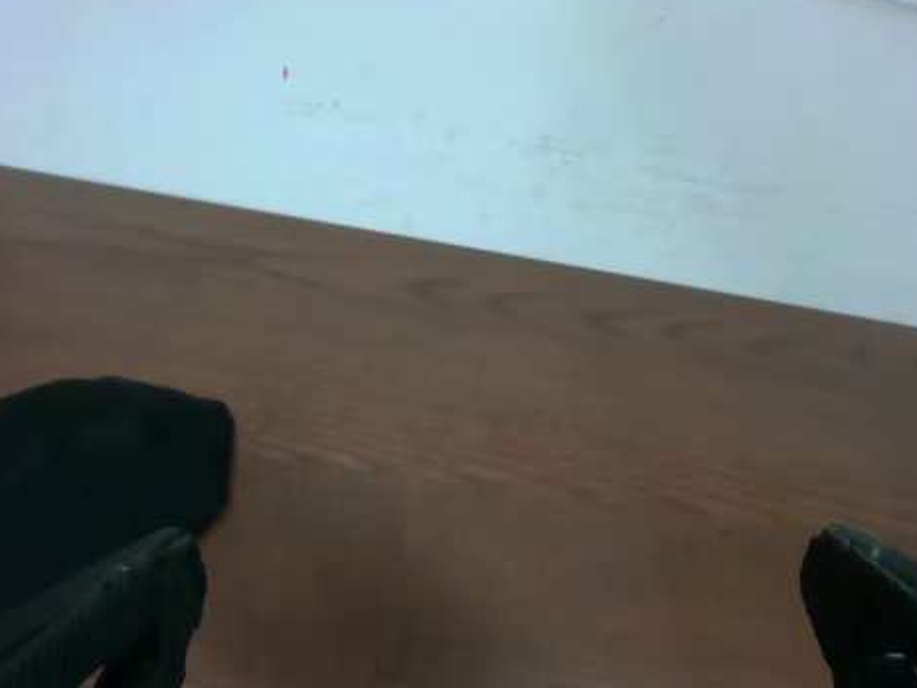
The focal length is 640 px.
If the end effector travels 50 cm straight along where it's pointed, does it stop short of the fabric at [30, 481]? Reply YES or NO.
NO

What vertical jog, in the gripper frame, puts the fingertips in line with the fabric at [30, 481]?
17.6 cm down

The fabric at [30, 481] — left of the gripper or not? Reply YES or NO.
YES

